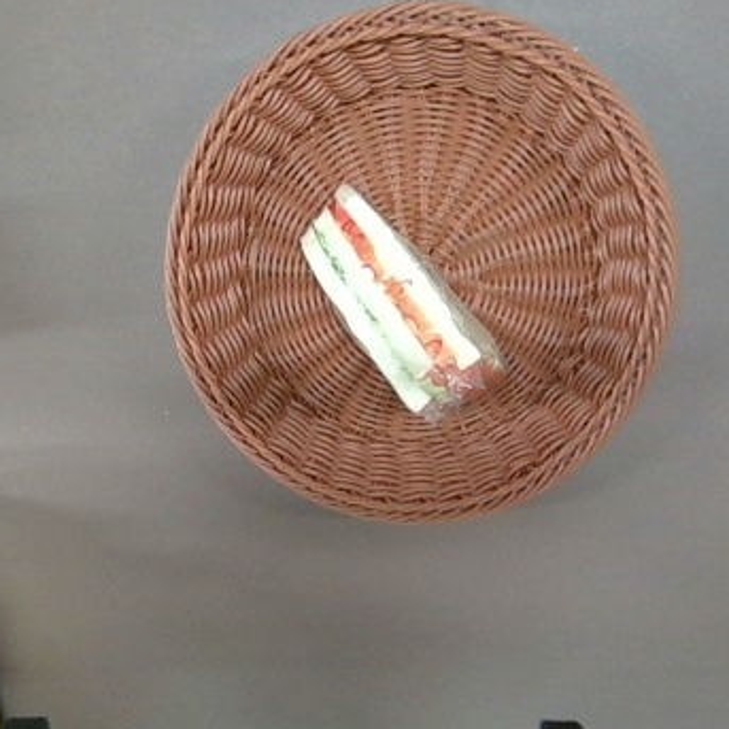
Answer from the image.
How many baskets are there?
One basket
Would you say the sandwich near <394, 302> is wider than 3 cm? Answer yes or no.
Yes.
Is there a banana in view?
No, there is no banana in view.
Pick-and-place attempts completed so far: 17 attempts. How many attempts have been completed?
17 attempts have been completed.
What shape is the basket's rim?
Round
